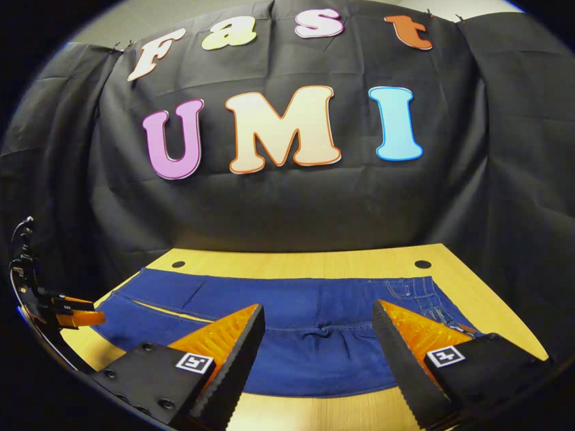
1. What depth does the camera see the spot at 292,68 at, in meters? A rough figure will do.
0.59 m
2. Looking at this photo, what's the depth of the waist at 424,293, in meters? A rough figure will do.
0.40 m
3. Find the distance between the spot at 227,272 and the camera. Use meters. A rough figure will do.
0.64 m
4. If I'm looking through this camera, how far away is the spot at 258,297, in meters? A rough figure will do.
0.49 m
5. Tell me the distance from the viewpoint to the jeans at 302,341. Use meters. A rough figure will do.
0.34 m
